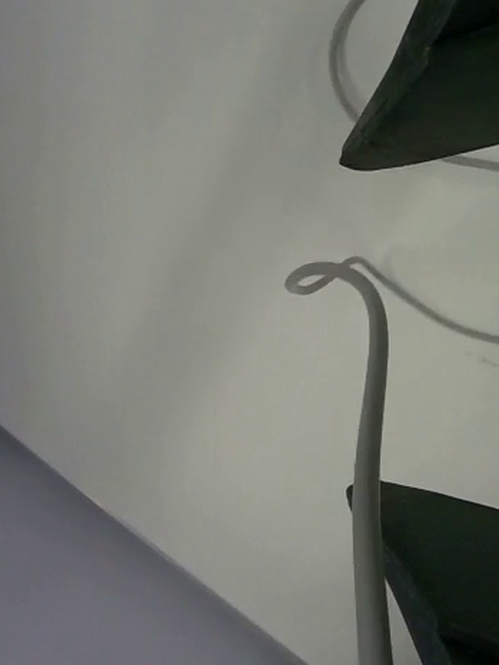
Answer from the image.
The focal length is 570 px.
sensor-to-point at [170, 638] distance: 64.2 centimeters
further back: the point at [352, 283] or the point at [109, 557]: the point at [109, 557]
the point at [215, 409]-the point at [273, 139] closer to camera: the point at [273, 139]
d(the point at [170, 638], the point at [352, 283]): 49.3 centimeters
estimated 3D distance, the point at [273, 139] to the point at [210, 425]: 25.3 centimeters
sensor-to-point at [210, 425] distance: 48.6 centimeters
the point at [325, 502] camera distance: 46.3 centimeters
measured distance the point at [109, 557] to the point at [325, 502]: 33.0 centimeters
